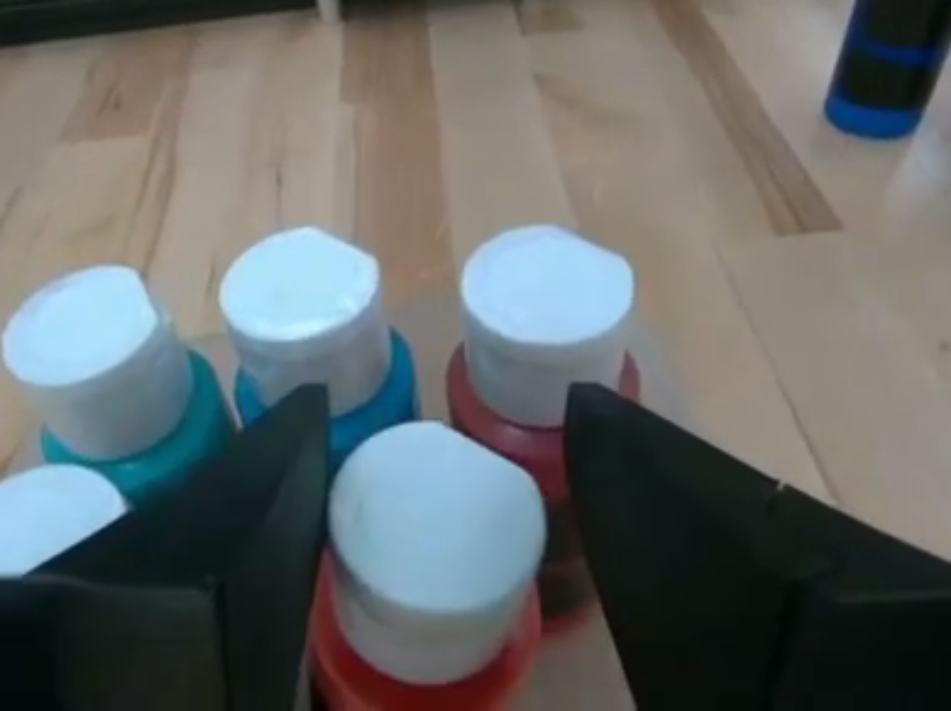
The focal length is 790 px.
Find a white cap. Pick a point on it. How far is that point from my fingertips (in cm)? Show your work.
Where the fingertips would meet: at (462, 416), depth ~ 11.0 cm
White cap: at (99, 367), depth ~ 12.0 cm
Ahead = object depth - fingertip depth = 12.0 - 11.0 = 1.0 cm
Right of the fingertips ~ -5.4 cm
Down from the fingertips ~ -0.5 cm
Straight-line distance = sqrt(ahead**2 + right**2 + down**2) = sqrt(1.0**2 + (-5.4)**2 + (-0.5)**2) = 5.5 cm
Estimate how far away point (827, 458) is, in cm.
20.6
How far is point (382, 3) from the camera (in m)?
0.426
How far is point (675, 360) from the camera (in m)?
0.235
